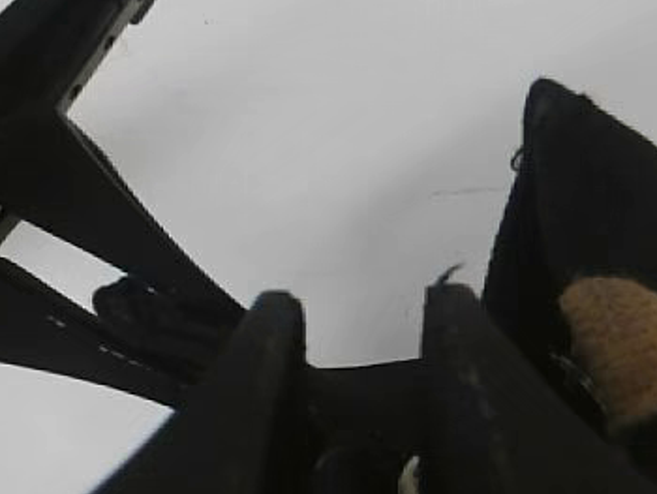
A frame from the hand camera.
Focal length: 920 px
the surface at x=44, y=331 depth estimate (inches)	8.6
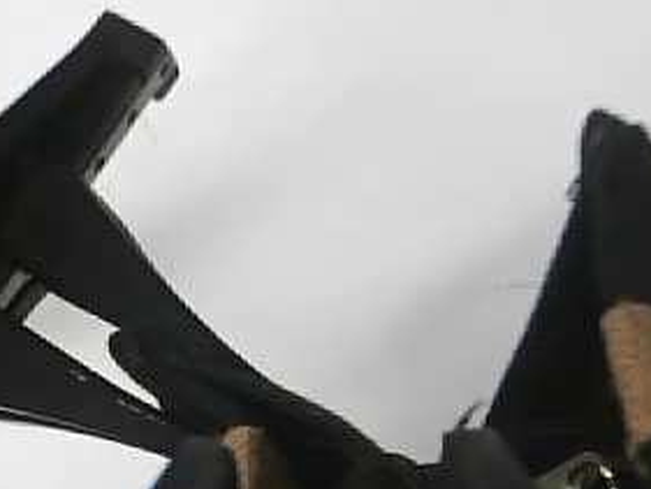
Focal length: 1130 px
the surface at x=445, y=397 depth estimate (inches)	17.2
